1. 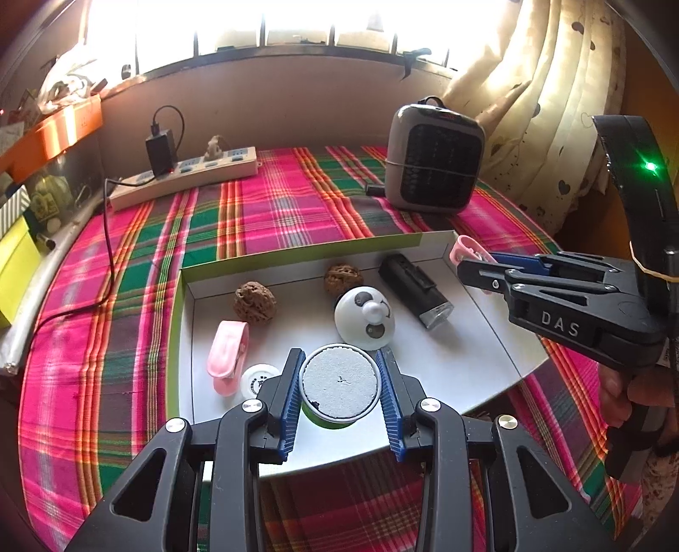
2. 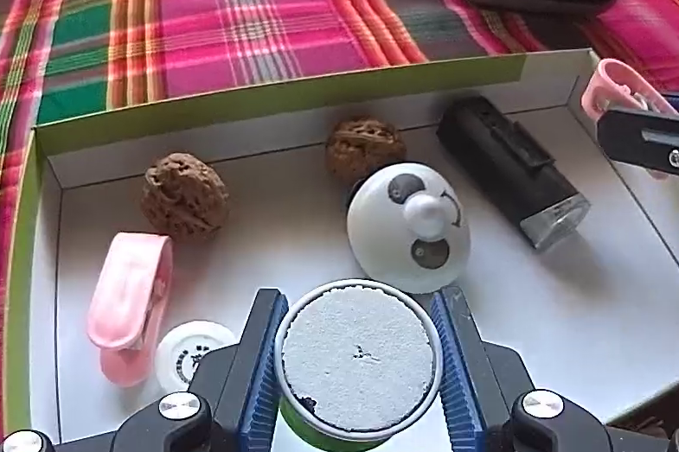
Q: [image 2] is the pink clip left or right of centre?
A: right
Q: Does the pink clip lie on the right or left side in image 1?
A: right
